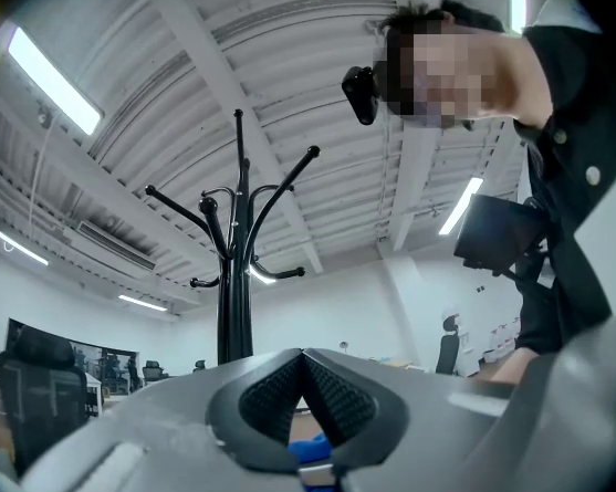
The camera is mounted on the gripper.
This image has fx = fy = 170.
Of the spot at (340, 264) and the spot at (202, 149), the one nearer the lens is the spot at (202, 149).
Relative to the camera, the spot at (265, 179) sits at a depth of 1.5 meters.
The camera is separated from the spot at (442, 238) by 2.9 meters.
The estimated depth of the spot at (425, 171) from the camera is 1.7 meters.
The z-distance from the camera to the spot at (325, 175) is 1.9 meters.
The spot at (265, 179) lies at a distance from the spot at (340, 264) of about 2.1 meters.
